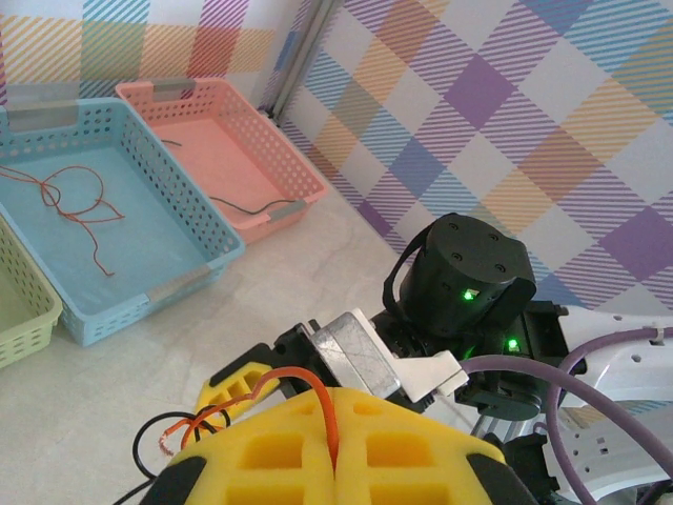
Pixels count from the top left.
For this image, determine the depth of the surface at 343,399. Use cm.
8 centimetres.

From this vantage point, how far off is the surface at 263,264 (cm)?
63 centimetres.

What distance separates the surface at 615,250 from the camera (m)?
0.64 metres.

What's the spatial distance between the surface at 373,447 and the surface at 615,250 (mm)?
725 millimetres.

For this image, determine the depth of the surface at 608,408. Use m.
0.22 metres.

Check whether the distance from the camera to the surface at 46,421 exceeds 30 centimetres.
Yes.

